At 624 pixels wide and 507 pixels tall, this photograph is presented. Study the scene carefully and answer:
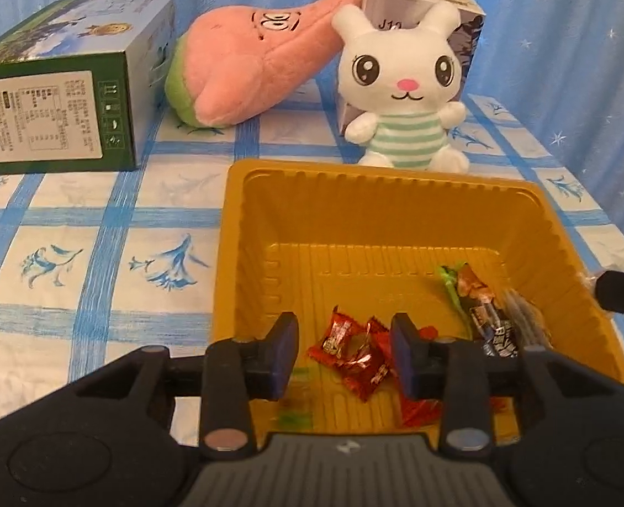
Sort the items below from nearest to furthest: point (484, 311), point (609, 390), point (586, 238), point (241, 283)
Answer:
1. point (609, 390)
2. point (241, 283)
3. point (484, 311)
4. point (586, 238)

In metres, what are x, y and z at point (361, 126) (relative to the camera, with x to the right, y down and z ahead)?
(0.048, -0.124, 0.386)

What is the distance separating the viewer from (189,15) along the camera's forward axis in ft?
1.965

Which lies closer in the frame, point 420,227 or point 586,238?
point 420,227

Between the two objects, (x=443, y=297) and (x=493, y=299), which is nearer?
(x=493, y=299)

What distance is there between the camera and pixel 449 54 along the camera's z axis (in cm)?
34.6

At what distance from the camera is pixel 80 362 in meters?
0.251

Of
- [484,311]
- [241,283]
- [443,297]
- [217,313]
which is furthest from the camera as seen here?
[443,297]

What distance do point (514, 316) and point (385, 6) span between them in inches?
12.81

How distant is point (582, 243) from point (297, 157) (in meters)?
0.342

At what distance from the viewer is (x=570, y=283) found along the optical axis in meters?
0.280

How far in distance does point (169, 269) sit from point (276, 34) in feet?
0.907

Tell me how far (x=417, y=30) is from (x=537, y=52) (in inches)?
15.64

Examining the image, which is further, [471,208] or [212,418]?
[471,208]

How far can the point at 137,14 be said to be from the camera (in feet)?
1.272

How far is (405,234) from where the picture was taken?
35.0 centimetres

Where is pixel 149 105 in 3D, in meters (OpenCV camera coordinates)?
(-0.184, -0.161, 0.413)

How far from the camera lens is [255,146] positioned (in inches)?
17.60

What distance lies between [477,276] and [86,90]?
396mm

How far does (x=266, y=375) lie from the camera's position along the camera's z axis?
92 millimetres

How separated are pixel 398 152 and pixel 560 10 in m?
0.467

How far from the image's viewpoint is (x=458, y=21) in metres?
0.353

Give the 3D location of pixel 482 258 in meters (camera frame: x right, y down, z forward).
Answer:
(0.158, 0.006, 0.361)
